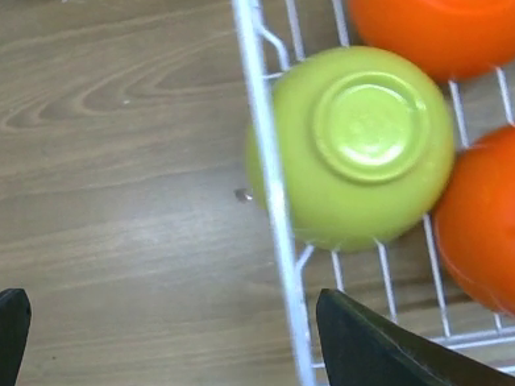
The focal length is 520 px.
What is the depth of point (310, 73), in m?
0.255
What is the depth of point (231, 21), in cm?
35.9
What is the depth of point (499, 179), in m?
0.246
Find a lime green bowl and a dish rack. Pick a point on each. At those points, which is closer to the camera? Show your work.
Lime green bowl: pixel (364, 125), depth ≈ 23.6 cm
Dish rack: pixel (419, 297), depth ≈ 33.0 cm
Compare the depths: 23.6 < 33.0
Closer to the camera: lime green bowl
